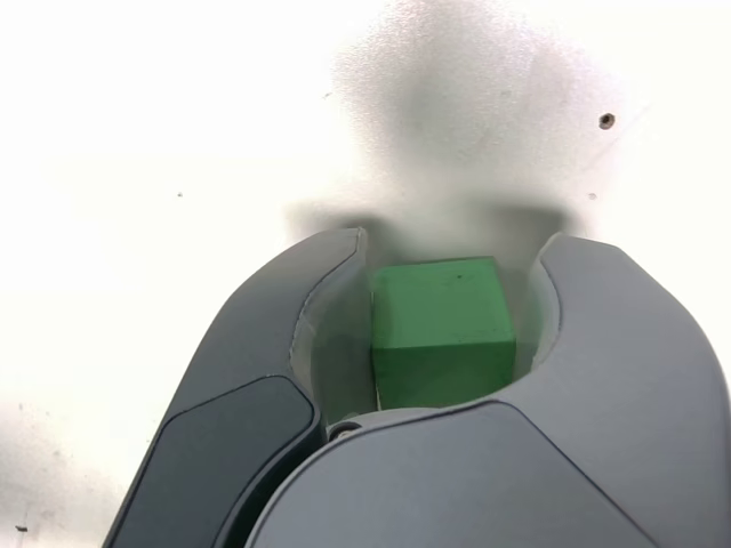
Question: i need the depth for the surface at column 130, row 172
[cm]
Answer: 15 centimetres

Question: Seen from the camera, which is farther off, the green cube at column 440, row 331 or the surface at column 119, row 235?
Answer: the surface at column 119, row 235

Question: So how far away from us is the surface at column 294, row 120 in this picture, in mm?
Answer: 136 millimetres

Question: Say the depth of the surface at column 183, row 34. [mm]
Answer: 127 millimetres

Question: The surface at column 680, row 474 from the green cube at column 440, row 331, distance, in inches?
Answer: 3 inches

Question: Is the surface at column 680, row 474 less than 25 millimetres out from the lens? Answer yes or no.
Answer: no

